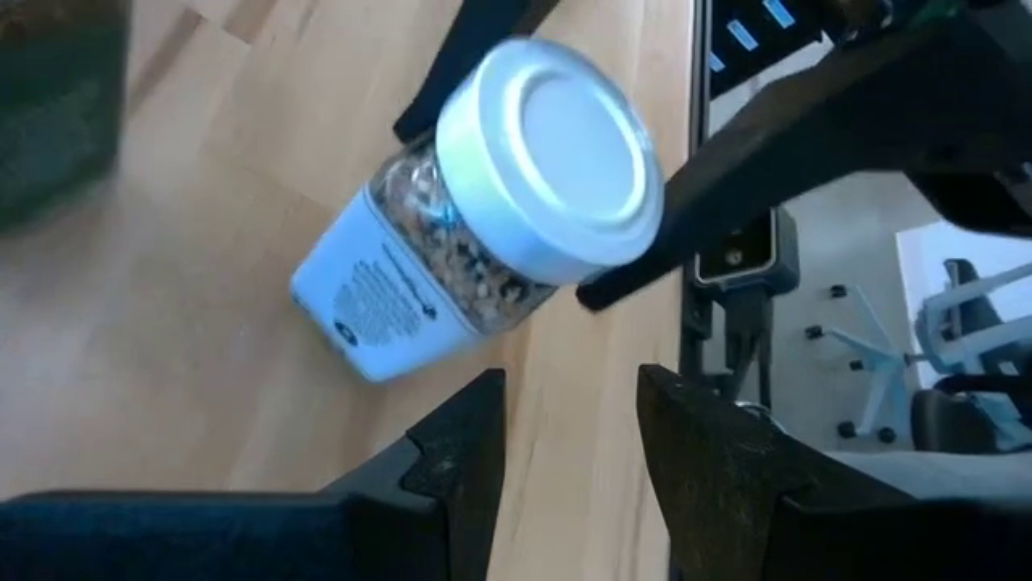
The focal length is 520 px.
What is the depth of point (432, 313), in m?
0.108
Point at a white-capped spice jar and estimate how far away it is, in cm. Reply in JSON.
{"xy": [510, 207], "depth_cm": 7.9}
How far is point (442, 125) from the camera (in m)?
0.086
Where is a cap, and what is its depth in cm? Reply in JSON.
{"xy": [545, 152], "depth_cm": 8.6}
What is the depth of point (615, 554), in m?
0.218
